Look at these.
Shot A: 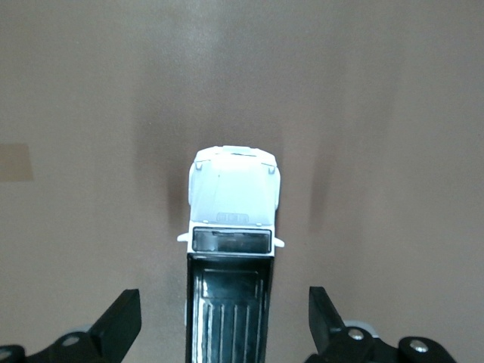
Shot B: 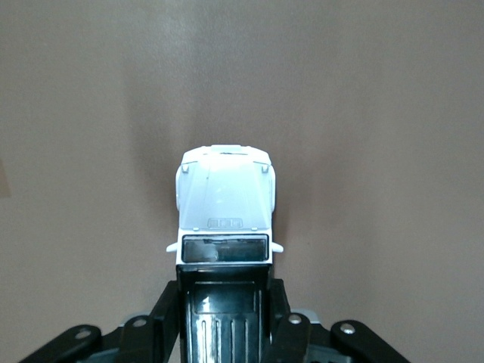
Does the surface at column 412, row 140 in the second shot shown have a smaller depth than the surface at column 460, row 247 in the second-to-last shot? Yes.
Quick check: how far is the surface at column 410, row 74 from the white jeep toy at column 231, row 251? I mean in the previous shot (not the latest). ~0.149 m.
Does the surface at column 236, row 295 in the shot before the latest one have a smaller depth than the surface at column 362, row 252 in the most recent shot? Yes.
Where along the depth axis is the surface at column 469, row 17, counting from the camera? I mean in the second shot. ~0.159 m.
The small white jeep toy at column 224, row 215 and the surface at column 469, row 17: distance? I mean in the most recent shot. ~0.170 m.
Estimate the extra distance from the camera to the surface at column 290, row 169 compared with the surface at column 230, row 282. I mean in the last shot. ~0.037 m.
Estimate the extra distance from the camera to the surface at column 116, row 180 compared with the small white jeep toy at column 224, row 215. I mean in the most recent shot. ~0.026 m.
